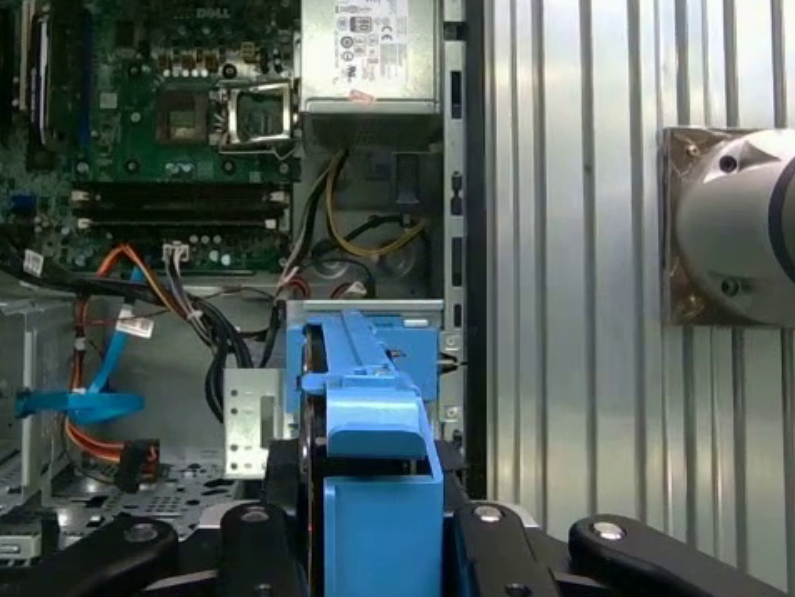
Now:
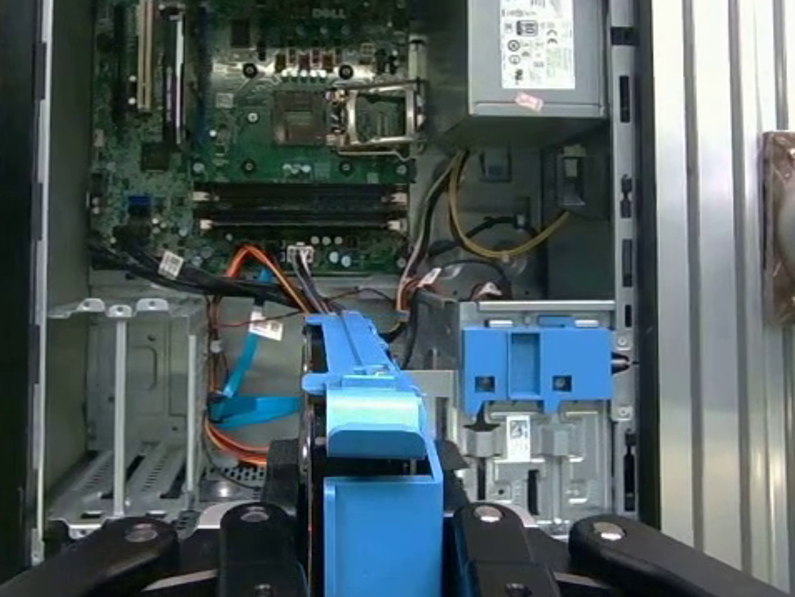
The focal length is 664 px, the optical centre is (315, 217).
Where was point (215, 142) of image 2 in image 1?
[99, 142]
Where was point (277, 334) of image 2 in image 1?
[147, 332]
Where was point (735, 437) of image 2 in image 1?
[631, 437]
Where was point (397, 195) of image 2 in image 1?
[276, 194]
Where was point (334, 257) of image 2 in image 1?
[214, 256]
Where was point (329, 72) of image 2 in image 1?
[211, 71]
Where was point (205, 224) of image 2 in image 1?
[83, 223]
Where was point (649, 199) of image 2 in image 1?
[476, 196]
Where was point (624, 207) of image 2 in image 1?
[454, 204]
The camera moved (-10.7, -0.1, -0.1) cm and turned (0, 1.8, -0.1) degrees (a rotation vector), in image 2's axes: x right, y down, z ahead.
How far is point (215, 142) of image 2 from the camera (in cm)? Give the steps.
Same point in image 1: (99, 142)
Lens distortion: small
Without the rotation = (99, 142) rotated by (0, -1.8, 0.1) degrees = (76, 141)
Disparity in x = 76 − 215 = -139 px
Pixels from centre = 76 − 315 = -239 px
Depth = (focal length × move right − pixels from centre × move ahead) ÷ disparity = (664 × (-10.7) − (-239) × (-0.1)) ÷ (-139) = (-7104.8 − 23.9) ÷ (-139) = -7128.7 ÷ (-139) = 51.3 cm
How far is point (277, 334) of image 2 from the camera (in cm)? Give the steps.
Same point in image 1: (147, 332)
Lens distortion: small
Without the rotation = (147, 332) rotated by (0, -1.8, 0.1) degrees = (124, 333)
Disparity in x = 124 − 277 = -153 px
Pixels from centre = 124 − 315 = -191 px
Depth = (focal length × move right − pixels from centre × move ahead) ÷ disparity = (664 × (-10.7) − (-191) × (-0.1)) ÷ (-153) = (-7104.8 − 19.1) ÷ (-153) = -7123.9 ÷ (-153) = 46.6 cm
